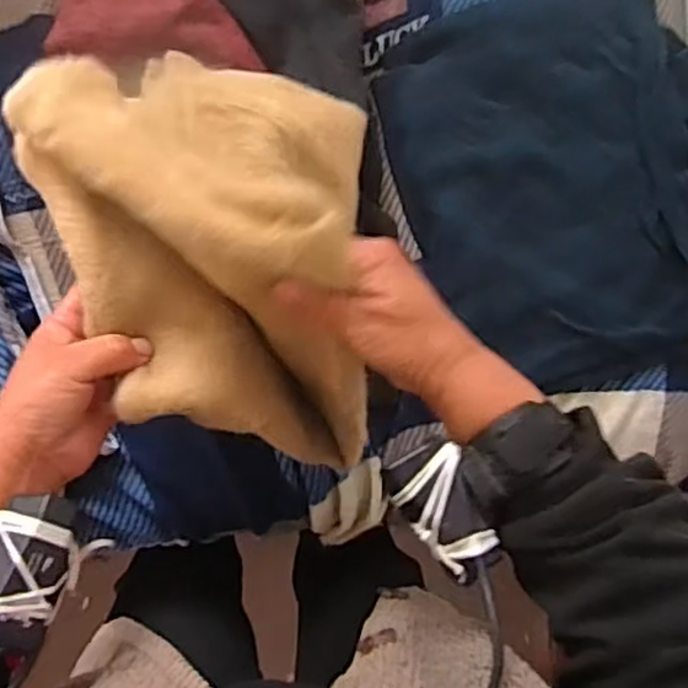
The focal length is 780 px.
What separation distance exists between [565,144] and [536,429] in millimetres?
370

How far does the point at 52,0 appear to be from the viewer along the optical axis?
2.083 feet

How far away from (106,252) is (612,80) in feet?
1.522

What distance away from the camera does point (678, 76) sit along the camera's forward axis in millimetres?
672

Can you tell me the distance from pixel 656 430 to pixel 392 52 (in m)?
0.415

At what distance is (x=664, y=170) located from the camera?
680 mm

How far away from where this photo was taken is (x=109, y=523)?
699 mm

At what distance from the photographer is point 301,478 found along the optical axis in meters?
0.713

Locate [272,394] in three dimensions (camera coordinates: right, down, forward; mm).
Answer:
(-44, 31, 476)

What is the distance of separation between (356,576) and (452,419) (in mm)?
586

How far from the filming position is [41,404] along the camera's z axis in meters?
0.397

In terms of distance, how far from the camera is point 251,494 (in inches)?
28.10

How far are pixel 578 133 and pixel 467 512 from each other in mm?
412

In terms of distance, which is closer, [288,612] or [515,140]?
[515,140]

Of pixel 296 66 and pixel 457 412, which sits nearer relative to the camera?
pixel 457 412

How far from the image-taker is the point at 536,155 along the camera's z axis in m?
0.681

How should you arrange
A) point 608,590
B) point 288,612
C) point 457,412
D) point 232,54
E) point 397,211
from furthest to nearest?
point 288,612, point 397,211, point 232,54, point 457,412, point 608,590

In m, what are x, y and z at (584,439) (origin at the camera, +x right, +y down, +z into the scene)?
(0.119, 0.048, 0.393)

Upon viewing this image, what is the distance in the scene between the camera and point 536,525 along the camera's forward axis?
0.383 meters

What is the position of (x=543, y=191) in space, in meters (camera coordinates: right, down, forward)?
(0.170, -0.131, 0.684)

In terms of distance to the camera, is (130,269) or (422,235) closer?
(130,269)

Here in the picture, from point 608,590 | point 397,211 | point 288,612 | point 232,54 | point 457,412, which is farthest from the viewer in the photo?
point 288,612

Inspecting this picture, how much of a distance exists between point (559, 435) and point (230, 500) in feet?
1.317
